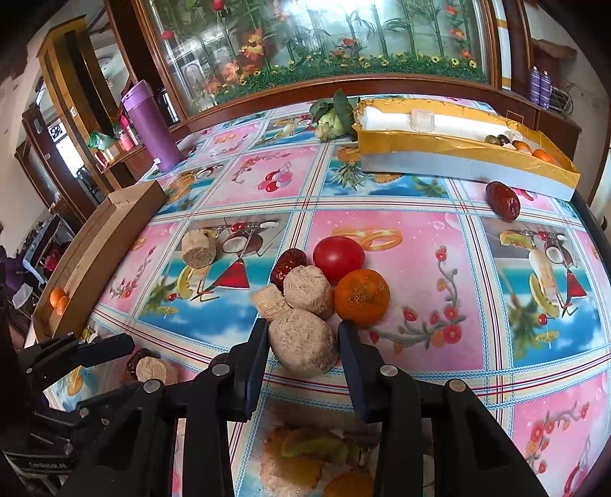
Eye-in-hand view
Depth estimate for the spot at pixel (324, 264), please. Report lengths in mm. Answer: 141mm
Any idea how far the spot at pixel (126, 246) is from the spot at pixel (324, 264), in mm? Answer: 274mm
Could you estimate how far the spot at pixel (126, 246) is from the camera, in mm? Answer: 251mm
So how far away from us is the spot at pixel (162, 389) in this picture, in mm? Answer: 62mm
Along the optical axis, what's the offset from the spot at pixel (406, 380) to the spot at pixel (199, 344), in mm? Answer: 77mm
